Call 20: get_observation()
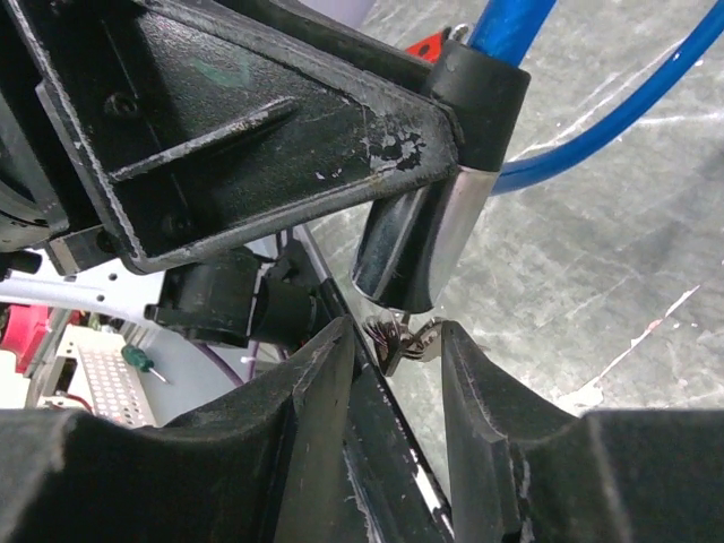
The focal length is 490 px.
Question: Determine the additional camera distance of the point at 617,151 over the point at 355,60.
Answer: 19.2 centimeters

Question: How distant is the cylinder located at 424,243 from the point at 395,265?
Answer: 0.9 centimeters

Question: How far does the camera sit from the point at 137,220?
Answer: 12.2 centimeters

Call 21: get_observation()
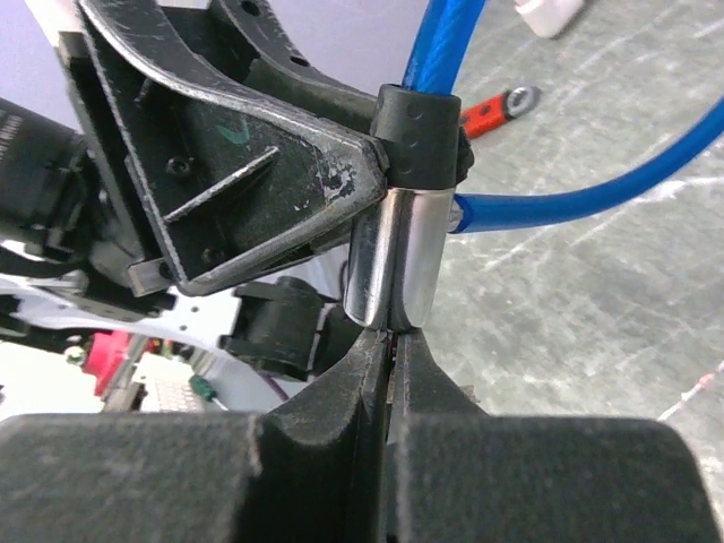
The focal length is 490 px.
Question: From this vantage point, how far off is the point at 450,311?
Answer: 45.9 centimeters

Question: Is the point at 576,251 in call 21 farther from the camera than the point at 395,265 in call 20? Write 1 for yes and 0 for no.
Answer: 1

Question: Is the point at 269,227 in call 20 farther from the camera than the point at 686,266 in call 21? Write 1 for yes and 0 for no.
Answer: 0

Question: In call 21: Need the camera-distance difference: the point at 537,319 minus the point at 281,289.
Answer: -7.7 centimeters

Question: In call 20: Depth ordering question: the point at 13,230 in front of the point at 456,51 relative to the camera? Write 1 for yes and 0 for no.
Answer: 0

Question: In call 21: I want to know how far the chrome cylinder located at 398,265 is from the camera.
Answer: 11.9 centimeters

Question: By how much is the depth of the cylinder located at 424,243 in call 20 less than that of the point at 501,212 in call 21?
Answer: 3.8 centimeters

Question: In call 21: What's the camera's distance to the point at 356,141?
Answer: 11.0 centimeters

